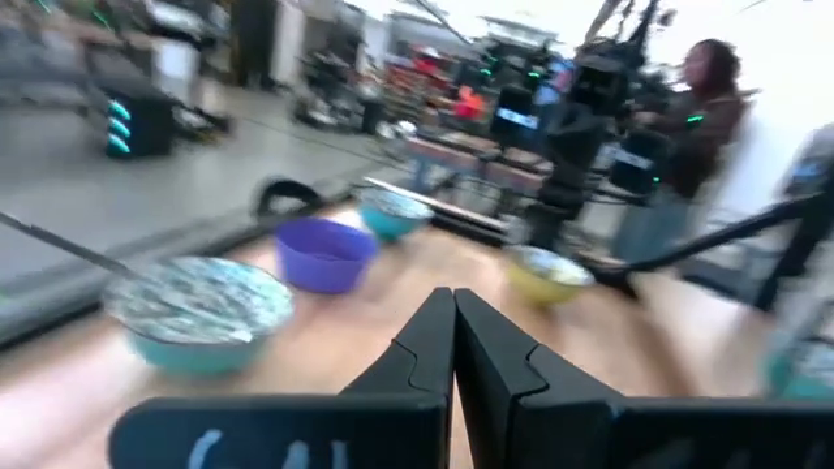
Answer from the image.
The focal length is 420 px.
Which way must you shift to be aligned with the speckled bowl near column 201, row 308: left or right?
Left.

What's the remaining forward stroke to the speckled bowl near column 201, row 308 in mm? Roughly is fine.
~217 mm.

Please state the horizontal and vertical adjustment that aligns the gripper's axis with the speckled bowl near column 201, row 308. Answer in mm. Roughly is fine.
196 mm to the left / 121 mm down.

